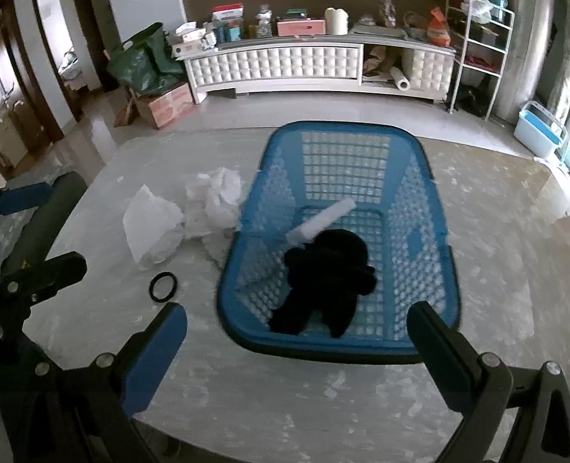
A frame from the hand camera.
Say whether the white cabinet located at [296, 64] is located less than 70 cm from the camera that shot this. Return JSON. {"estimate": false}
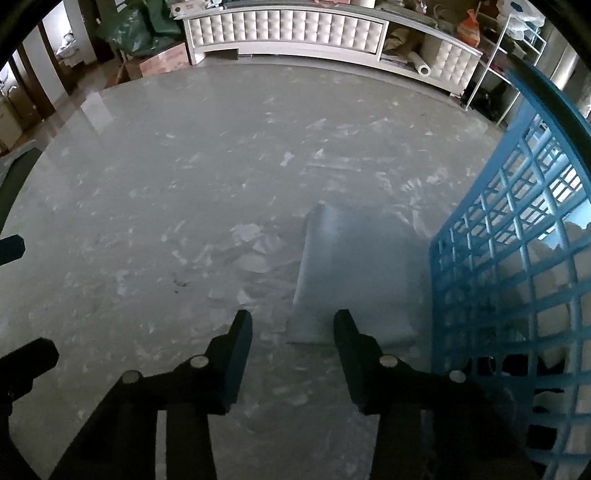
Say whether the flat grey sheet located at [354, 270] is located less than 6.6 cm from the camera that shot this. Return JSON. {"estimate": false}
